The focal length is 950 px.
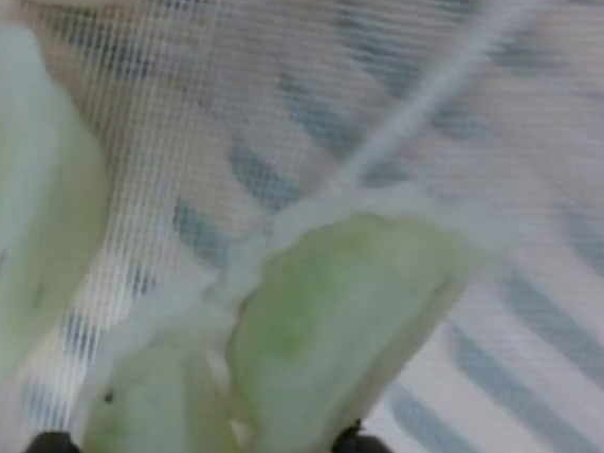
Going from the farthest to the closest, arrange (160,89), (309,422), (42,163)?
(160,89) > (42,163) > (309,422)

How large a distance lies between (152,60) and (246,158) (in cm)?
2.3

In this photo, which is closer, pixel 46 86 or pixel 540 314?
pixel 46 86

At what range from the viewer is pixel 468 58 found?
0.538 ft

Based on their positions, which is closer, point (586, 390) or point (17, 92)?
point (17, 92)

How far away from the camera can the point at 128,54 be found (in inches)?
6.15

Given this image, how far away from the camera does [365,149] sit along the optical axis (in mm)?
166

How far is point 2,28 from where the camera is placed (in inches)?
5.89

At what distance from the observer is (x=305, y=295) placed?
122 mm

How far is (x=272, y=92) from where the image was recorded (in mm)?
163

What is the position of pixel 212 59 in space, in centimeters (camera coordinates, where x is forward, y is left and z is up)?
(16.2, 1.5, 2.8)

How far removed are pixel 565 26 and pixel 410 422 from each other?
0.236 ft

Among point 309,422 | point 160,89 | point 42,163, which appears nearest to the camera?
point 309,422

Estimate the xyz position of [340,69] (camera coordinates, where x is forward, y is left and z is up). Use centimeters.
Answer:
(16.4, -0.6, 2.6)

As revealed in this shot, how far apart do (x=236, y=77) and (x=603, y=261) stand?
0.233 ft

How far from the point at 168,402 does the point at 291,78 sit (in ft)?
0.234

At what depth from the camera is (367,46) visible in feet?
0.536

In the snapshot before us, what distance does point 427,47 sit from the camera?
16.3cm

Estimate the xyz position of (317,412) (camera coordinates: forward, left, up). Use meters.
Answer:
(0.117, -0.002, -0.023)

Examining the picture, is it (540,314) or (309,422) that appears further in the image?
(540,314)

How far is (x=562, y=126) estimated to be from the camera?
16.7 centimetres

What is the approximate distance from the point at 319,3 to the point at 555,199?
5.2 cm

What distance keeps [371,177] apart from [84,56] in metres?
0.053
